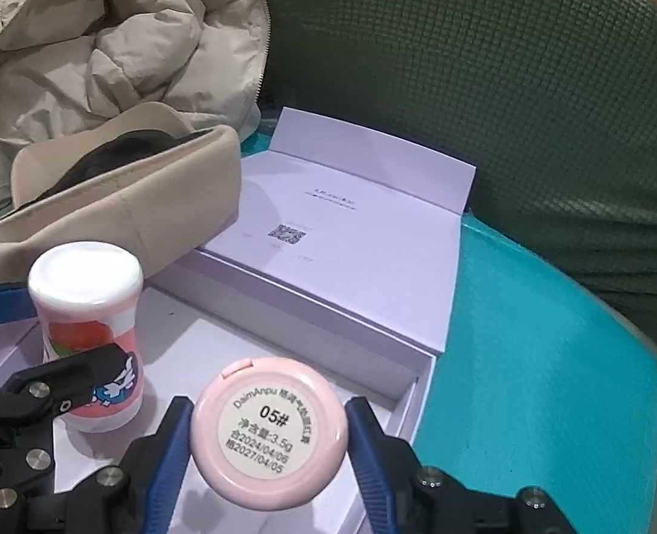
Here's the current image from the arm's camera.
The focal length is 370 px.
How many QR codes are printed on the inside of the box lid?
One QR code
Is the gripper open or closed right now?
It is partly open, with its jaws on either side of a round pink item.
Find the real distance, not the image one, between pixel (14,38) and the round pink compact at (268,433). Reply in plain English.
The 3D distance between pixel (14,38) and the round pink compact at (268,433) comes to 43.8 centimetres.
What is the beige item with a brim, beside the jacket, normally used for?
Wearing on the head
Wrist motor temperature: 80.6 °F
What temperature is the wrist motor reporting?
The wrist motor is reporting 80.6 °F.
